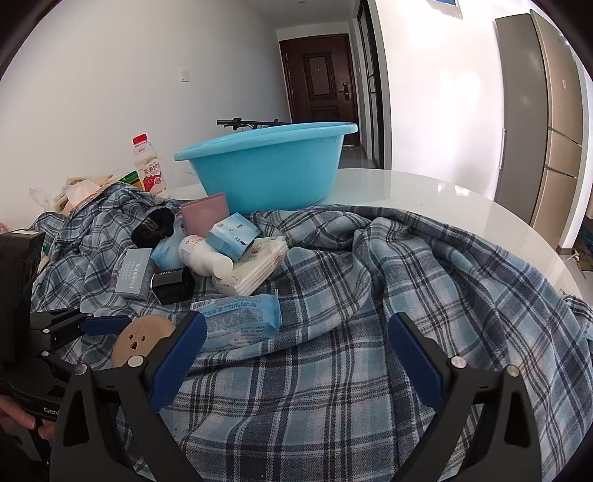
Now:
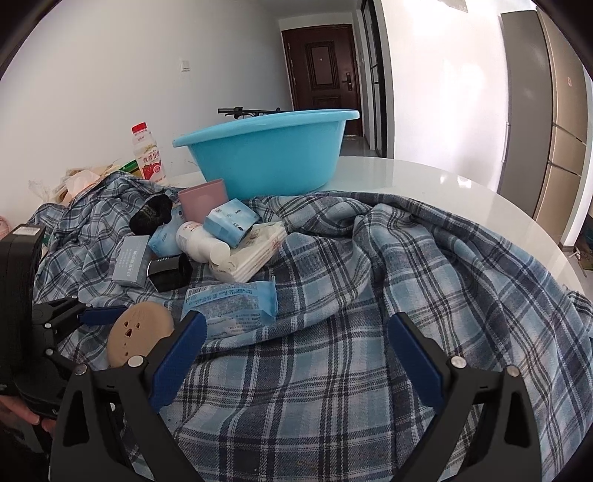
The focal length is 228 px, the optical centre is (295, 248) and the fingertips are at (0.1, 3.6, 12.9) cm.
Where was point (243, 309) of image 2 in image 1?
[247, 322]
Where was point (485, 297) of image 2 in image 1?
[482, 306]
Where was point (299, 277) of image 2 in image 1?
[300, 290]
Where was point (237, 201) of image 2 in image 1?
[239, 215]
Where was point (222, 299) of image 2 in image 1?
[226, 313]
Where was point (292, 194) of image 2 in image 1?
[292, 208]
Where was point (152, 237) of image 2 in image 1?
[154, 251]
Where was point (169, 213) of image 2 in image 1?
[171, 227]
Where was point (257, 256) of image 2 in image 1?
[259, 270]
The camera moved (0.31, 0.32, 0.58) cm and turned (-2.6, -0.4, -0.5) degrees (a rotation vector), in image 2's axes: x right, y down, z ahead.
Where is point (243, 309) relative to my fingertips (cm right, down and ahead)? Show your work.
In image 1: (247, 322)
Lens distortion: small
With the camera's turn undone = (247, 322) rotated by (2.6, 0.4, 0.5) degrees = (249, 310)
Shift in x = 249 - 243 = 6 px, too small to triangulate
Depth ≈ 16.2 cm
Right of the camera ≈ -3.8 cm
Down from the camera ≈ 4.5 cm
From the fingertips = (right, down, depth) - fingertips = (-3.8, 4.5, 16.2) - (0.1, 3.6, 12.9) = (-3.9, 0.9, 3.3) cm
Would closing now pinch that exact spot? no
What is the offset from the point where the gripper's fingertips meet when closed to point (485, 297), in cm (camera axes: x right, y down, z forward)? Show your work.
In image 1: (482, 306)
Lens distortion: too large to triangulate
Depth ≈ 12.8 cm
Right of the camera ≈ 14.8 cm
Down from the camera ≈ 3.8 cm
From the fingertips = (right, down, depth) - fingertips = (14.8, 3.8, 12.8) - (0.1, 3.6, 12.9) = (14.7, 0.2, -0.1) cm
Would closing now pinch that exact spot? no
